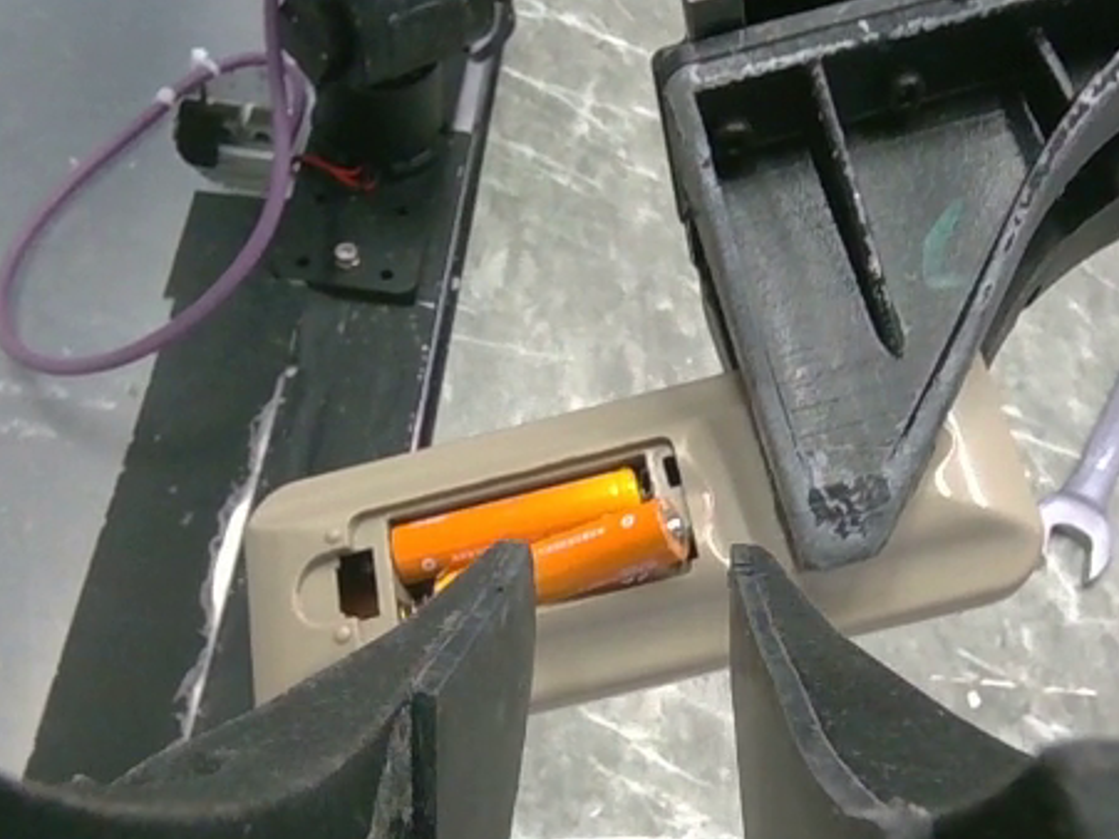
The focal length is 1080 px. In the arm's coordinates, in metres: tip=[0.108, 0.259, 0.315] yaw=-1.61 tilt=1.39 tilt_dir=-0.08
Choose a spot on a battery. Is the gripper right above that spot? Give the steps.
Battery: pixel (440, 544)
Going straight down, the gripper lands at: (603, 628)
Offset right in the image ≈ -0.027 m
Offset up in the image ≈ 0.014 m
Image right, in the arm's axes = (cos(yaw), sin(yaw)) = (cos(-1.61), sin(-1.61)) = (-0.039, -0.999)
Image up, in the arm's axes = (-sin(yaw), cos(yaw)) = (0.999, -0.039)
Move = offset right · image right + offset up · image up = -0.027 · (-0.039, -0.999) + 0.014 · (0.999, -0.039) = (0.015, 0.026) m
Target = tip + move = (0.108, 0.259) + (0.015, 0.026) = (0.123, 0.285) m
Length of the move = √(0.015² + 0.026²) = 0.030 m
Lined up (within 0.02 m)? 0.030 ≥ 0.02, so no
